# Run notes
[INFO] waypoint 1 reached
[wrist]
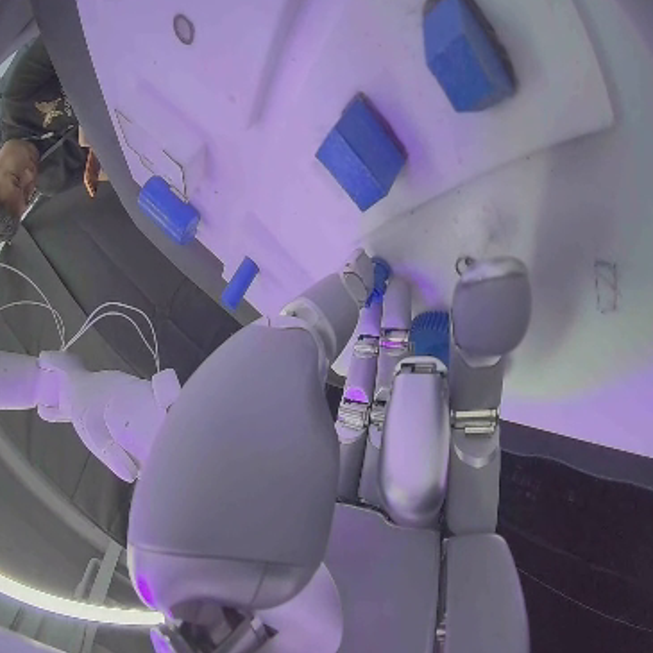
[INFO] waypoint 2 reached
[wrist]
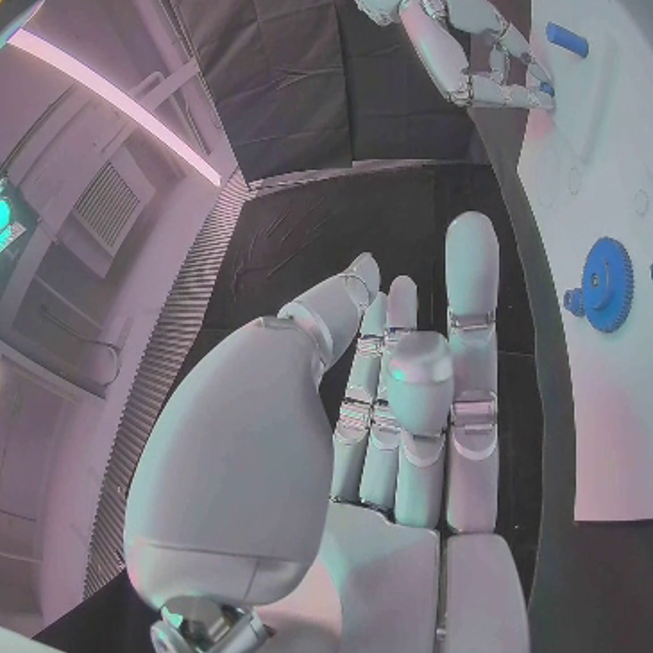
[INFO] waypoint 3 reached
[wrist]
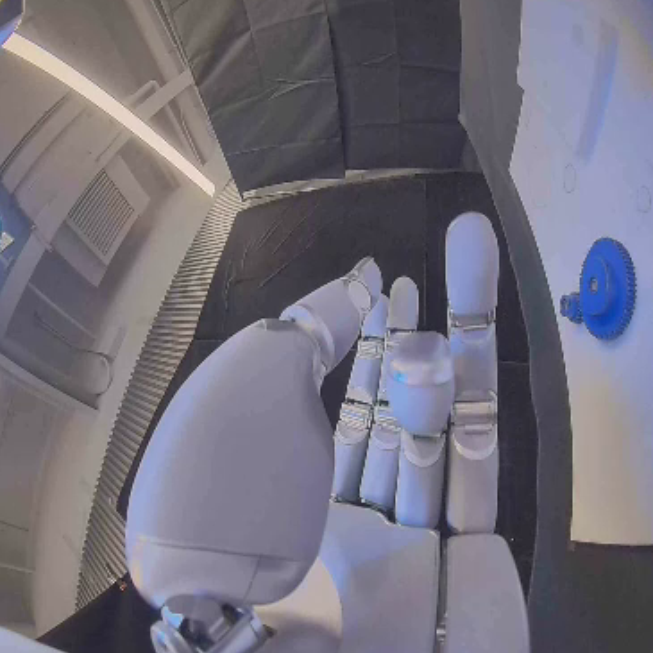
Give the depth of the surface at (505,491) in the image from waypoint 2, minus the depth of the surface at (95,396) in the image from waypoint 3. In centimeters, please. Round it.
-57 centimeters.
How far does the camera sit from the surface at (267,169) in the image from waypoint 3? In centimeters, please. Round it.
130 centimeters.
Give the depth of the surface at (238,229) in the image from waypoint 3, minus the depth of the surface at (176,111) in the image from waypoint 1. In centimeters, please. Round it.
129 centimeters.
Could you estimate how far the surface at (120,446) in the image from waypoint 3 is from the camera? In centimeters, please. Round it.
90 centimeters.
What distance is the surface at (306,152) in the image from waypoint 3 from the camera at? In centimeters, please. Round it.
121 centimeters.
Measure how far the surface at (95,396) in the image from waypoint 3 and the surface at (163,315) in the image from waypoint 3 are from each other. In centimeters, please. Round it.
65 centimeters.
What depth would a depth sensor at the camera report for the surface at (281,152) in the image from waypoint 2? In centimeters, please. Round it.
126 centimeters.
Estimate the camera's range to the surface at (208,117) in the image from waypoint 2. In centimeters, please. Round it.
230 centimeters.
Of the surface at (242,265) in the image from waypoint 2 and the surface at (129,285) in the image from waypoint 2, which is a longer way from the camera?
The surface at (129,285) in the image from waypoint 2.
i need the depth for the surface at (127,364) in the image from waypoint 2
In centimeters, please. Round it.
118 centimeters.
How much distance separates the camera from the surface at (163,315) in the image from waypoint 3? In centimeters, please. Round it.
126 centimeters.
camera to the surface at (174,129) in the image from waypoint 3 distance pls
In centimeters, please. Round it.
221 centimeters.
